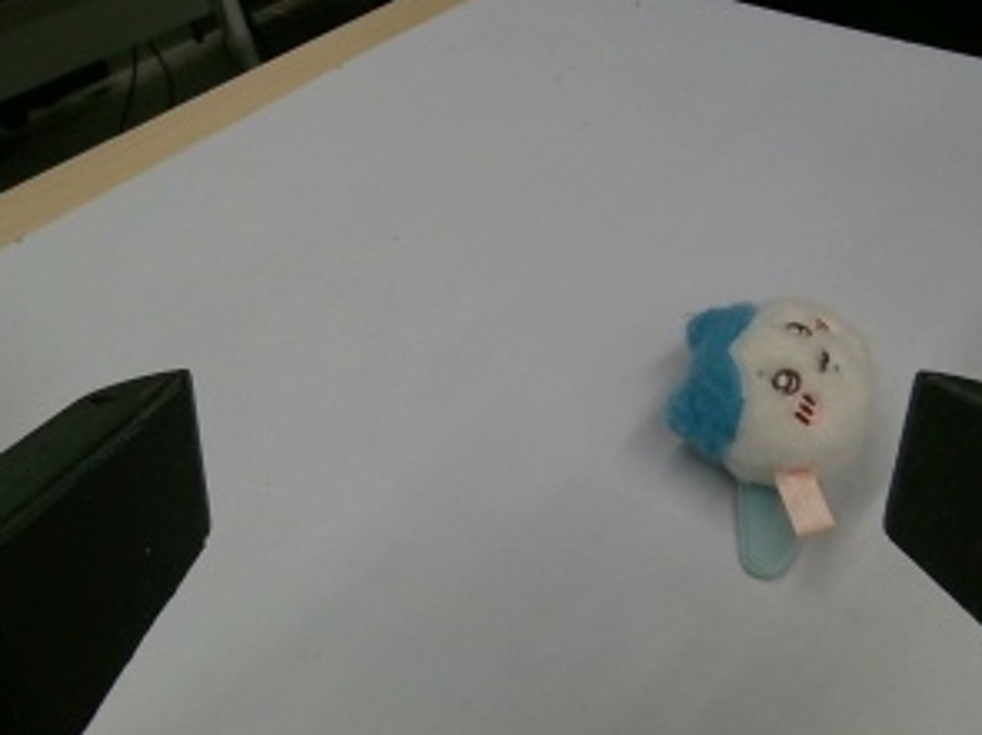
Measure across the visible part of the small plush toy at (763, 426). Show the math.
Physical span ~ 7.0 cm
Edges: (738, 527), (795, 301)
Span in pixels = sqrt((795 - 738)**2 + (527 - 301)**2) = 233 px
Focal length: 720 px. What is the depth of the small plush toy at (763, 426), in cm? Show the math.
Distance from the camera = focal length * physical span / span in pixels = 720 * 7.0 / 233 = 21.6 cm
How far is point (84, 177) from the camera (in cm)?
36.6
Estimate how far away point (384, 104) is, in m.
0.388
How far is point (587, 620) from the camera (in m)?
0.193
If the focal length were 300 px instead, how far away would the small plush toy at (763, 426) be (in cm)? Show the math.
Distance from the camera = focal length * physical span / span in pixels = 300 * 7.0 / 233 = 9.0 cm
